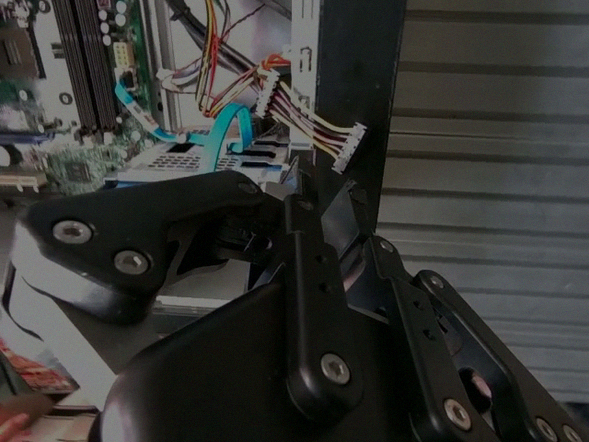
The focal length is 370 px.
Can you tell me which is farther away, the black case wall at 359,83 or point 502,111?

point 502,111

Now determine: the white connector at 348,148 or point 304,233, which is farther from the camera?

white connector at 348,148

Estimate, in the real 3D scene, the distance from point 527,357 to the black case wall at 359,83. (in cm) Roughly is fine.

47

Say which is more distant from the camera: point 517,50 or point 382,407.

point 517,50

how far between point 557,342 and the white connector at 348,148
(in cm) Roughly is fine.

46

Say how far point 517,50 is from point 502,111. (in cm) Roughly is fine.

5

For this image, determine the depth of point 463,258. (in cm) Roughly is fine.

41

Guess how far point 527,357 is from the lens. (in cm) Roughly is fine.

47

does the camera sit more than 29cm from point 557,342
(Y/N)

Y.

